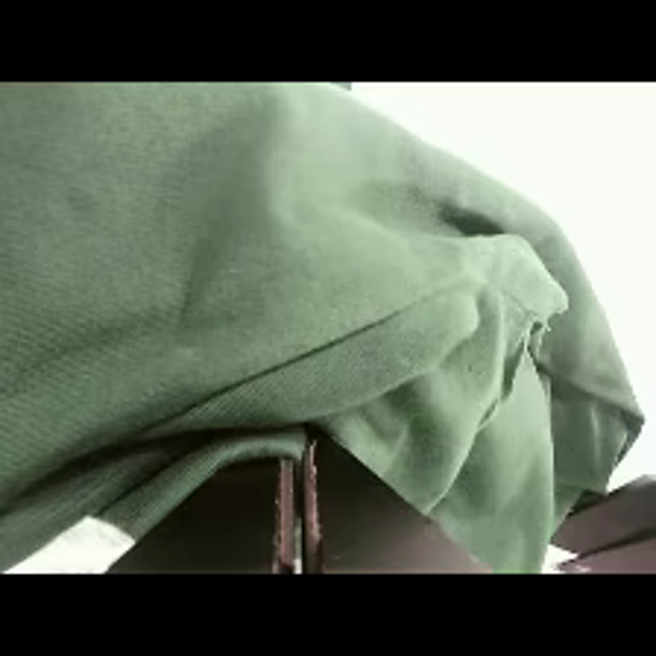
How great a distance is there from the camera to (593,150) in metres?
0.405

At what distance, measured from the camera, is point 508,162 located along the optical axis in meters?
0.353

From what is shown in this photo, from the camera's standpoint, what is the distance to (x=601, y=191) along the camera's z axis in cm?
41.9

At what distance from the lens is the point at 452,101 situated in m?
0.315

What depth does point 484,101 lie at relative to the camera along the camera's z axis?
0.333 metres

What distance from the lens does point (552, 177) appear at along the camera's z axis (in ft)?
1.254

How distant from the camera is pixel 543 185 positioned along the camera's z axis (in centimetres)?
37.8

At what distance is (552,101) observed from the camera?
14.64 inches

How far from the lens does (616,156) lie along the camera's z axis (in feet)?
1.381
